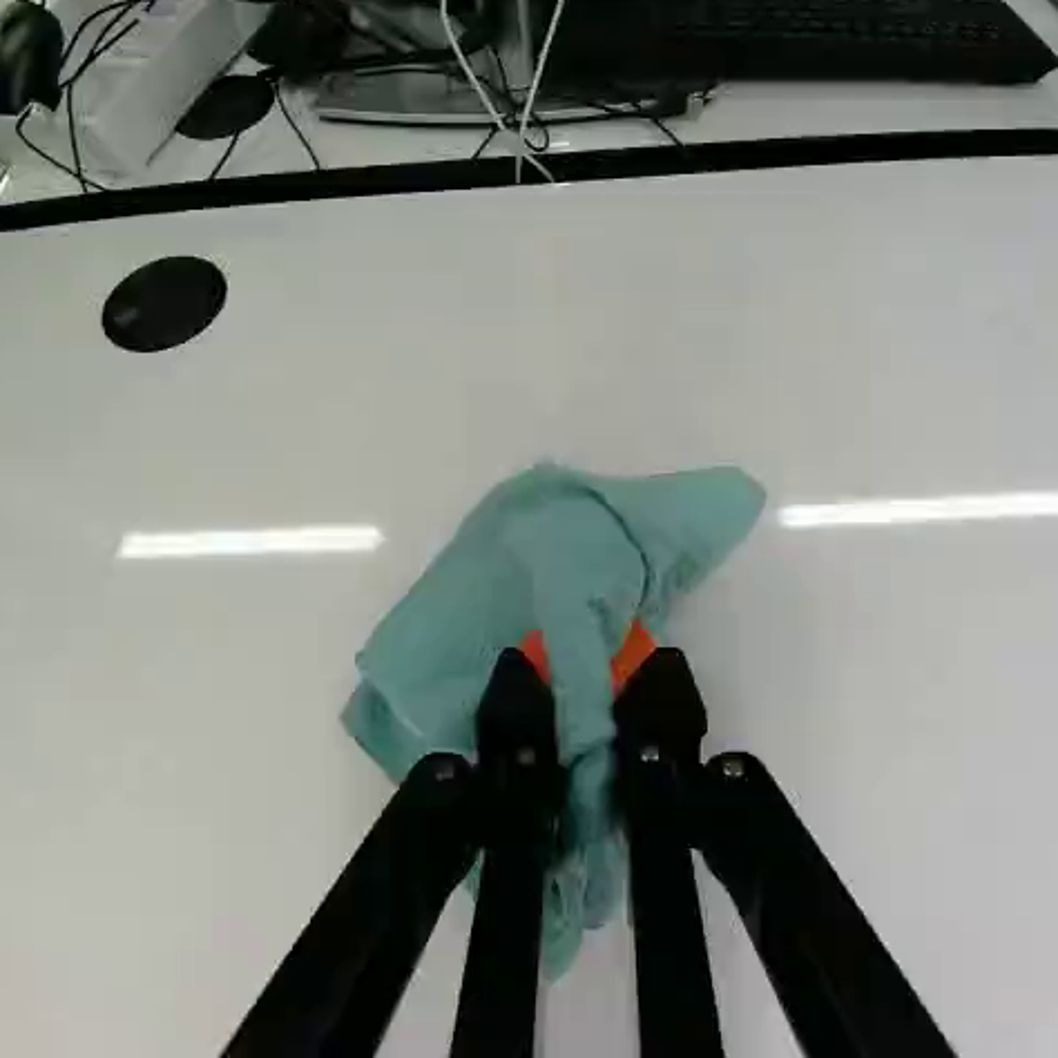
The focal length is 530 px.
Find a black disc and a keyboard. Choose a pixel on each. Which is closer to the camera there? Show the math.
Black disc: at (166, 304), depth ≈ 38.5 cm
Keyboard: at (860, 27), depth ≈ 43.6 cm
Comparison: 38.5 < 43.6
Closer: black disc
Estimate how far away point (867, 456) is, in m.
0.327
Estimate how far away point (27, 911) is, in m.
0.247
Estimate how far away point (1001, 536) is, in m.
0.307
